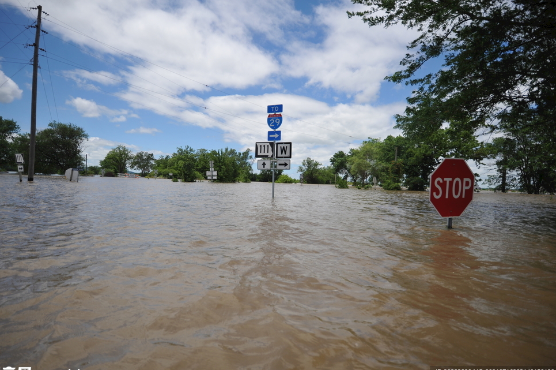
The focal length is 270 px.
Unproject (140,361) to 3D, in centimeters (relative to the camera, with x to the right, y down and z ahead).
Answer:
(-78, 100, 153)

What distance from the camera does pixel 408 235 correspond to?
544 cm

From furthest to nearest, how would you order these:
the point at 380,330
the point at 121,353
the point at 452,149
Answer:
the point at 452,149
the point at 380,330
the point at 121,353

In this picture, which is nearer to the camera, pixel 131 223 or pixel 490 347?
pixel 490 347

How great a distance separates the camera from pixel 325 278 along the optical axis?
2.90 meters

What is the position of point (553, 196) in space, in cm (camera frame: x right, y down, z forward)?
(2503, 106, 2555)

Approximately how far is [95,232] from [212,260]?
9.05ft

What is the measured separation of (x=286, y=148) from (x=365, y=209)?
4563 millimetres

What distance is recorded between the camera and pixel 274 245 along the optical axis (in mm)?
4306

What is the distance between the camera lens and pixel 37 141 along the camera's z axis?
183ft

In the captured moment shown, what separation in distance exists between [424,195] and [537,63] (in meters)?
17.0

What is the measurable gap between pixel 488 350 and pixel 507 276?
74.6 inches

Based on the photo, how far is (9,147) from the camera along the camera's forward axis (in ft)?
186

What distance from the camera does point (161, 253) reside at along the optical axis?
3.66m

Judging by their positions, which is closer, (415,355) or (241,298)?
(415,355)

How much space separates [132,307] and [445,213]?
5.96 meters

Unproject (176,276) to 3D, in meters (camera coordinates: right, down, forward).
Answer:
(-1.08, 0.97, 2.87)

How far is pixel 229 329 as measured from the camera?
188 centimetres

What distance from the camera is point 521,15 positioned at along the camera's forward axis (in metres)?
6.94

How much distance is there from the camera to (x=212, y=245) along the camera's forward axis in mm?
4177

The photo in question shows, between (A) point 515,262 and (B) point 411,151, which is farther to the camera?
(B) point 411,151

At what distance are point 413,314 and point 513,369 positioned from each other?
64 centimetres

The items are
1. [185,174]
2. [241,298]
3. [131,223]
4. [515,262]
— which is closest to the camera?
[241,298]
